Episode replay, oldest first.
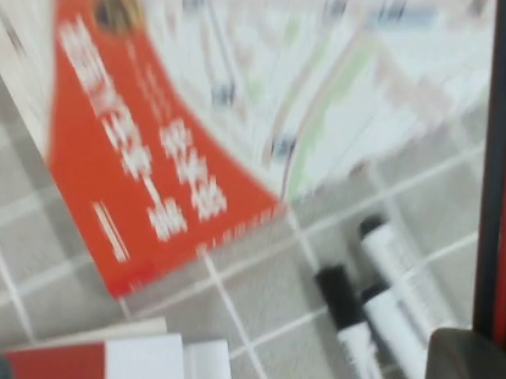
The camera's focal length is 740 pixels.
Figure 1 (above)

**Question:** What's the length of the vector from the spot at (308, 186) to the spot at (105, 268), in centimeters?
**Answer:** The estimated distance from the spot at (105, 268) to the spot at (308, 186) is 10.8 cm.

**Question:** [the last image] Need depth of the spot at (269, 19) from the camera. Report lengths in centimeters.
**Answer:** The range from the camera to the spot at (269, 19) is 38.8 cm.

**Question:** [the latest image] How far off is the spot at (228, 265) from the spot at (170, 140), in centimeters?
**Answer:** A straight line from the spot at (170, 140) to the spot at (228, 265) would be 7.0 cm long.

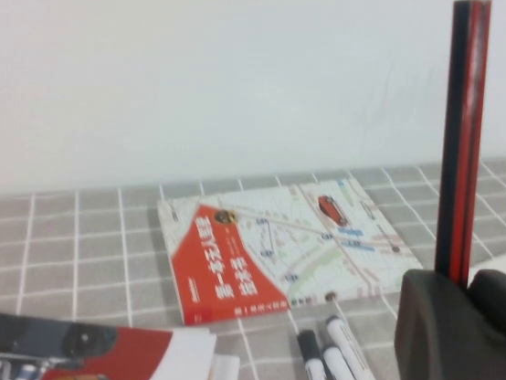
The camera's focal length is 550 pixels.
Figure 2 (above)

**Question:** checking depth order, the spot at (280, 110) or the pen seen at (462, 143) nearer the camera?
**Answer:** Comparing the spot at (280, 110) with the pen seen at (462, 143), the nearer to the camera is the pen seen at (462, 143).

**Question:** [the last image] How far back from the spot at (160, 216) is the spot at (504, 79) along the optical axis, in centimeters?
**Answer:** From the viewpoint, the spot at (504, 79) is farther than the spot at (160, 216) by approximately 10.3 cm.

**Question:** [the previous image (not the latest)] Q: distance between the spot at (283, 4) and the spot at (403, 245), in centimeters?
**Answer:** Measured in 3D, the distance from the spot at (283, 4) to the spot at (403, 245) is 13.8 cm.

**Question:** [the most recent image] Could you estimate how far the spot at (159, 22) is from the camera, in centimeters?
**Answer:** The spot at (159, 22) lies at roughly 56.8 cm from the camera.

